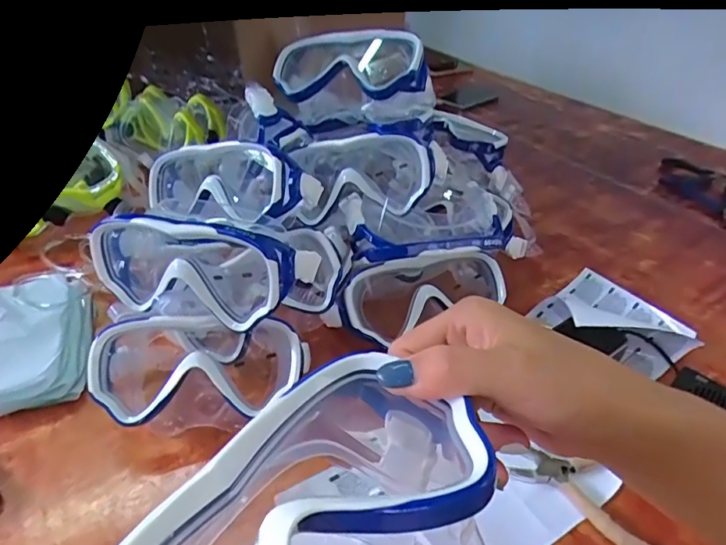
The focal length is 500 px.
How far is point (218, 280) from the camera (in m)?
0.39
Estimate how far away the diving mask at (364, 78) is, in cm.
58.0
